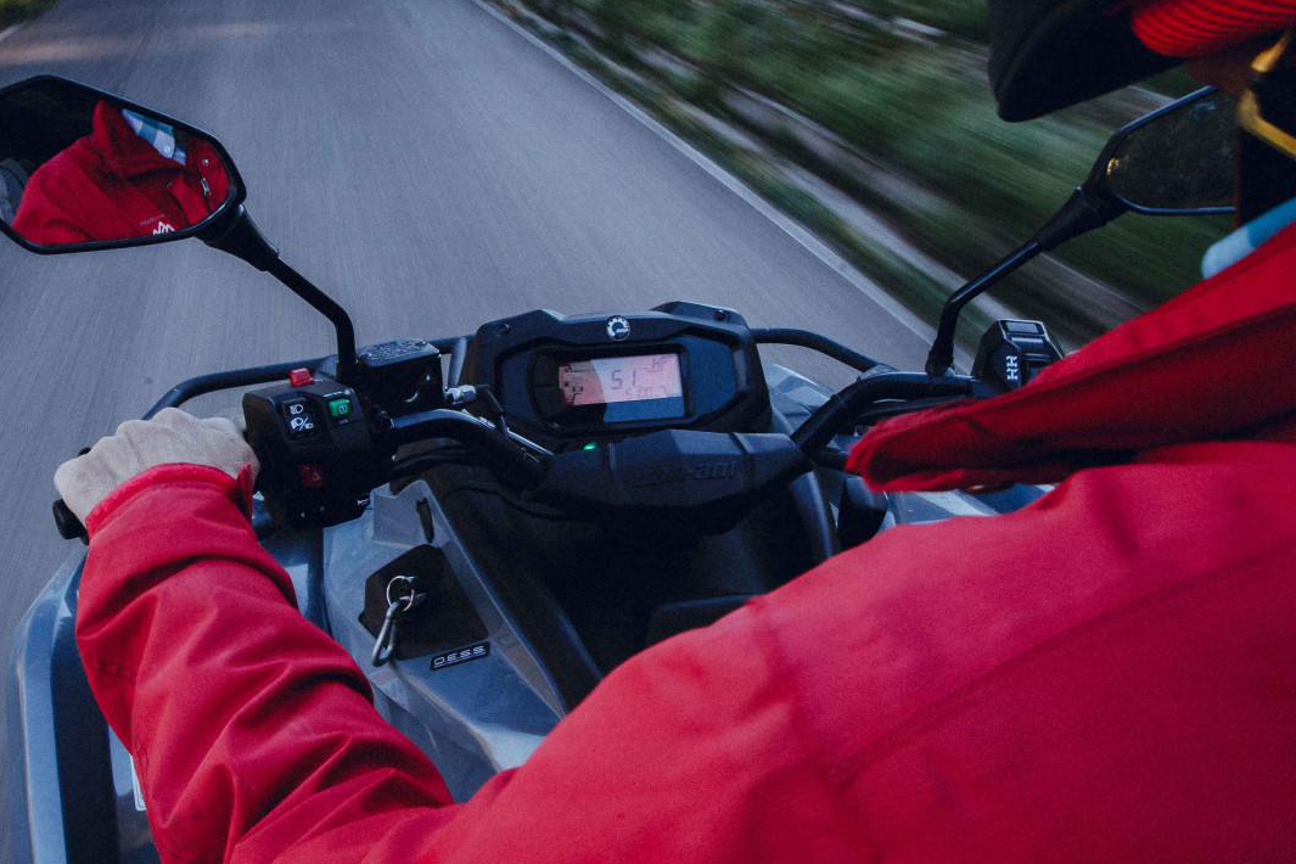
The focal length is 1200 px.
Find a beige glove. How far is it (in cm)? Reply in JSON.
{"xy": [151, 453], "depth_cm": 58.3}
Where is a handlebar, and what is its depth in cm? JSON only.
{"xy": [598, 483], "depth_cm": 64.1}
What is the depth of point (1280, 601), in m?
0.302
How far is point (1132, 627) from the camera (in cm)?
30.7
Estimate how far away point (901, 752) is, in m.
0.302
